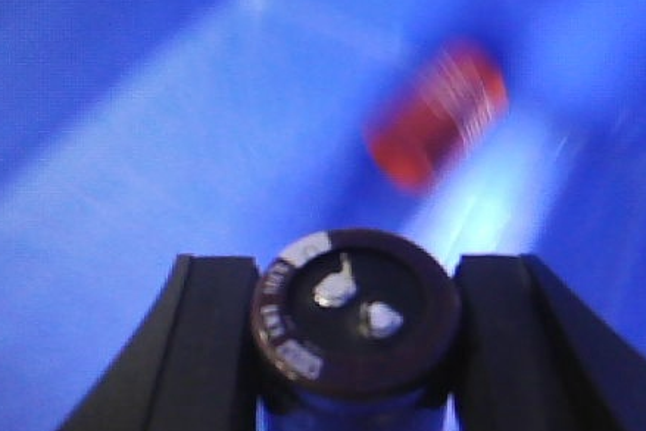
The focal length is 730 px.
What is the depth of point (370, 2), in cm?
43.5
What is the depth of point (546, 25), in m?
0.396
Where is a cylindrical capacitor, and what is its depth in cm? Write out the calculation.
Location: (353, 308)
Edge pixels: (264, 358), (448, 358)
Size in pixels = 448 − 264 = 184 px
Physical size ≈ 2.2 cm
Distance = focal length × physical size / size in pixels = 730 × 2.2 / 184 = 8.7 cm
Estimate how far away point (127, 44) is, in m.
0.385
